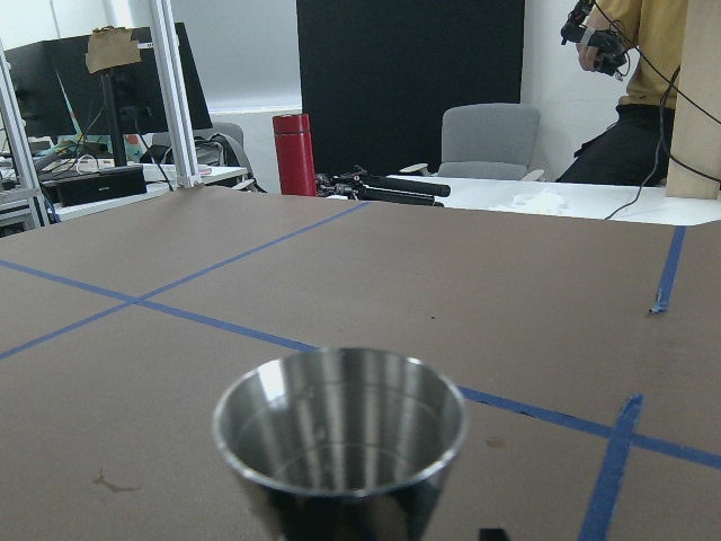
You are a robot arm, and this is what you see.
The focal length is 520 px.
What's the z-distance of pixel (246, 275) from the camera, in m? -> The camera is 0.520 m from pixel (246, 275).
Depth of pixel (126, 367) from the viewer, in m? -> Estimated at 0.361 m.
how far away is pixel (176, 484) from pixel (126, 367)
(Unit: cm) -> About 13.6 cm, straight-line.
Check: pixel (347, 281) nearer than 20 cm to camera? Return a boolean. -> false
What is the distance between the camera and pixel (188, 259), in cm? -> Somewhere near 57.9 cm.
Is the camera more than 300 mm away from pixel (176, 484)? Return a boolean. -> false
